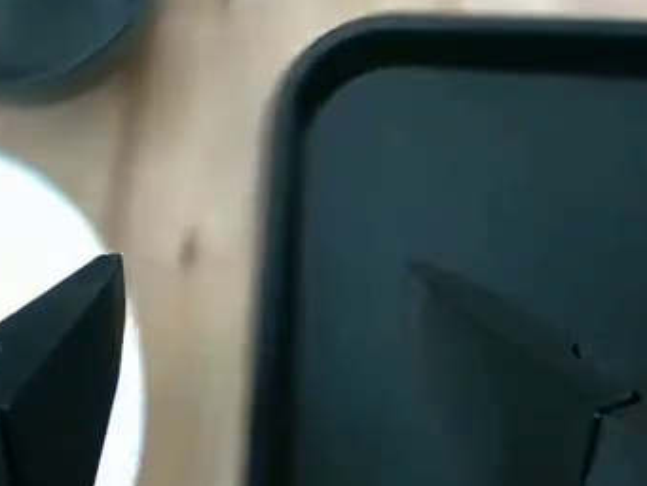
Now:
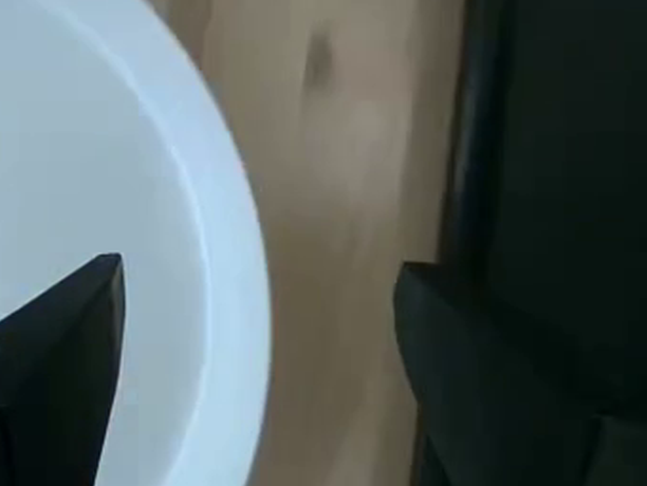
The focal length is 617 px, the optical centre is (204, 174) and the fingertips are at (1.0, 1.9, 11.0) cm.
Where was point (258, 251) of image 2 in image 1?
[140, 373]
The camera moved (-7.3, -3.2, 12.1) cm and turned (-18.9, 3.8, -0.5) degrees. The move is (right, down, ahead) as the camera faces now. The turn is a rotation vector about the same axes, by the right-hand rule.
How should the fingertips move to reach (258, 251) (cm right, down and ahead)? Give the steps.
Same point in image 1: (140, 373)
Lens distortion: small
With the camera's turn undone = (140, 373) rotated by (18.9, -3.8, 0.5) degrees = (101, 163)
Disparity in x = 101 - 258 = -157 px
Pixels from centre = 101 - 204 = -103 px
Depth = (focal length · move right - pixels from centre · move ahead) / disparity = (617 · (-7.3) - (-103) · 12.1) / (-157) = (-4504.1 - (-1246.3)) / (-157) = -3257.8 / (-157) = 20.8 cm
Right of the camera = (x - centre x) · depth / focal length = (258 - 204) · 20.8 / 617 = 1.8 cm
Down from the camera = (y - centre y) · depth / focal length = (251 - 174) · 20.8 / 617 = 2.6 cm
From the fingertips = (right, down, depth) - fingertips = (1.8, 2.6, 20.8) - (1.0, 1.9, 11.0) = (0.8, 0.7, 9.8) cm
Would the fingertips close on that exact spot? no
